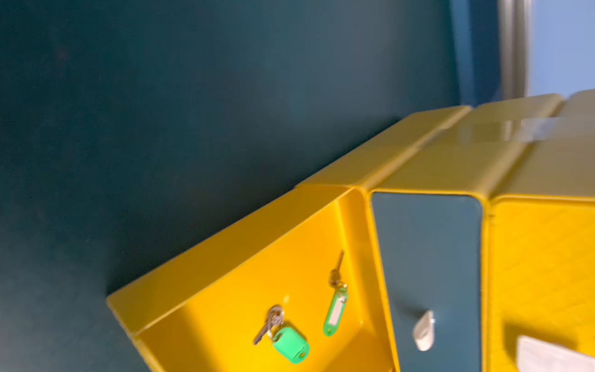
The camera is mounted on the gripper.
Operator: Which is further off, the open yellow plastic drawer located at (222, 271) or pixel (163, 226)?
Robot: pixel (163, 226)
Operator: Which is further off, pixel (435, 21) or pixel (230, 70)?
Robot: pixel (435, 21)
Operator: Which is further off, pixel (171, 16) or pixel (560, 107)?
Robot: pixel (560, 107)
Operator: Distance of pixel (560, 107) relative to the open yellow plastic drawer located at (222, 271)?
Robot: 0.268 m
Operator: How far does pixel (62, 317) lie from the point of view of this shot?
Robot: 0.160 m
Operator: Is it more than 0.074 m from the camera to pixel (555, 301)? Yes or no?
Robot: yes
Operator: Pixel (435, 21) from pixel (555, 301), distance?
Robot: 0.356 m
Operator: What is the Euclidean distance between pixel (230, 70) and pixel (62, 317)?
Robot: 0.165 m
